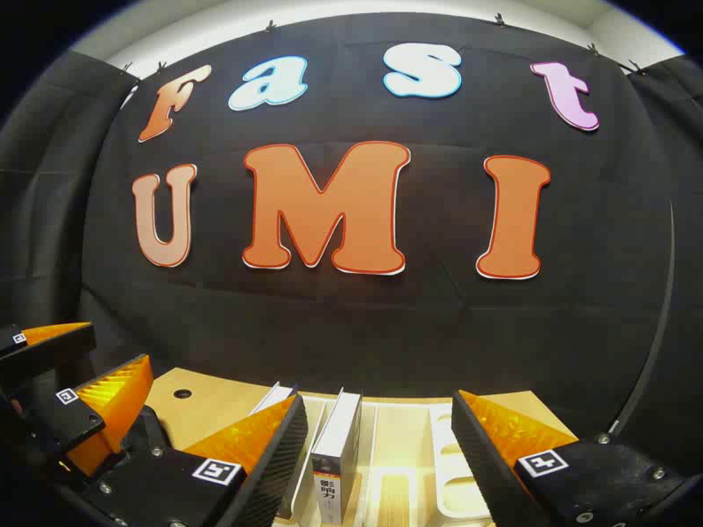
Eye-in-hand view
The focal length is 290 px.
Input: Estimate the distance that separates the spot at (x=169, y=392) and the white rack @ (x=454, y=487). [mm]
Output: 733 mm
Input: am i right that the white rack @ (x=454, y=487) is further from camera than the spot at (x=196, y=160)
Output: No
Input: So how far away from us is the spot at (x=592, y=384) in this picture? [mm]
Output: 530 mm
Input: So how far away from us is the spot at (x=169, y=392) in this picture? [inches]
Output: 23 in
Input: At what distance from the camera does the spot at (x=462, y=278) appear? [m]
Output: 0.54 m
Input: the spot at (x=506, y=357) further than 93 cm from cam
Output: No
